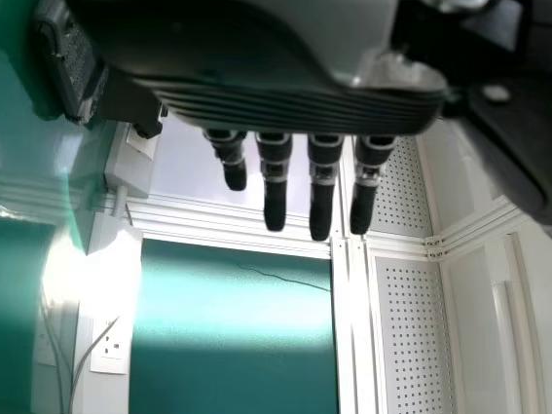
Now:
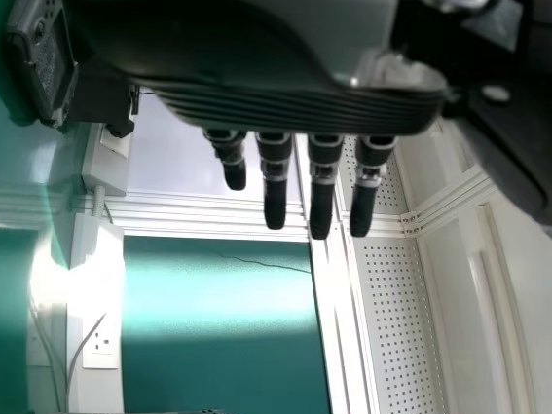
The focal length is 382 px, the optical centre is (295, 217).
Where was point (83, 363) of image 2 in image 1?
[90, 367]
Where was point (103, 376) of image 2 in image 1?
[110, 381]
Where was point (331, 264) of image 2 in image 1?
[351, 283]
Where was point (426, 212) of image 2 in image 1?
[452, 237]
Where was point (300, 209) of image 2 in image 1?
hidden
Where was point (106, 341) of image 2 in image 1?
[116, 345]
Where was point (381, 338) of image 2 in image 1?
[396, 363]
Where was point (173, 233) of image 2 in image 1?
[194, 240]
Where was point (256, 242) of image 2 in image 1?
[276, 255]
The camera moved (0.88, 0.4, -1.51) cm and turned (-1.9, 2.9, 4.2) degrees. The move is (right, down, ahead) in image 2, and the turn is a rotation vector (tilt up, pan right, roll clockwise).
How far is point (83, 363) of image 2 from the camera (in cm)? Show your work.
In image 1: (90, 367)
Lens distortion: too large to triangulate
Depth by eye ≈ 47.3 cm
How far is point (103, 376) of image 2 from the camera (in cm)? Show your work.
In image 1: (110, 381)
Lens distortion: too large to triangulate
Depth by eye ≈ 49.7 cm
